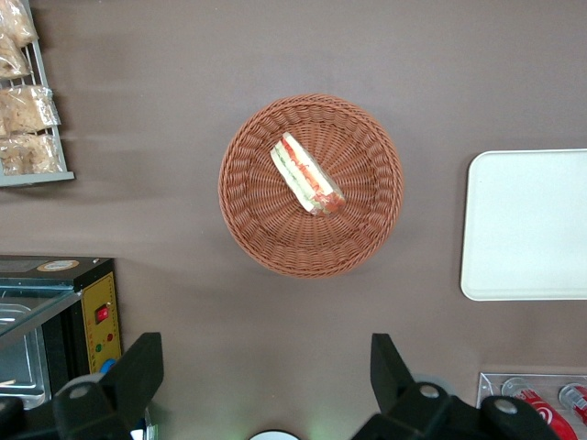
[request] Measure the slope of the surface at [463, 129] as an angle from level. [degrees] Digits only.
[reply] 0
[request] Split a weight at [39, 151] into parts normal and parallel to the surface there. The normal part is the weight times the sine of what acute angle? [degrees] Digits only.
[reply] 80
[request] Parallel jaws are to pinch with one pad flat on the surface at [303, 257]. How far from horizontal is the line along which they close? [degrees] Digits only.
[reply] 43
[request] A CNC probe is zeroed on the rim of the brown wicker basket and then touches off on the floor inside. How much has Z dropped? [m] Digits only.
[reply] 0.048
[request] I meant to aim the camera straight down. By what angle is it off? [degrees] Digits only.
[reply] 11
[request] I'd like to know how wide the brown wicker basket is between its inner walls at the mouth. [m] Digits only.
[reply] 0.274
